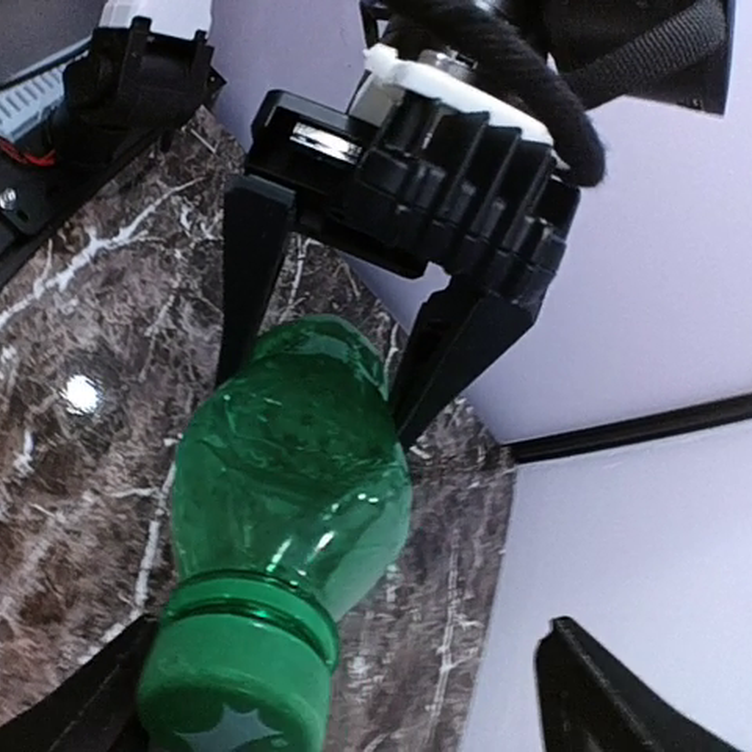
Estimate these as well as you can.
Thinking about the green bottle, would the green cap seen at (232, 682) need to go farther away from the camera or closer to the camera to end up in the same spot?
farther
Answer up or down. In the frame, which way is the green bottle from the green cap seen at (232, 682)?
up
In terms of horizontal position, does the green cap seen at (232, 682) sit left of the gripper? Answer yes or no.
yes
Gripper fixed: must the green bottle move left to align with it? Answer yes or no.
no
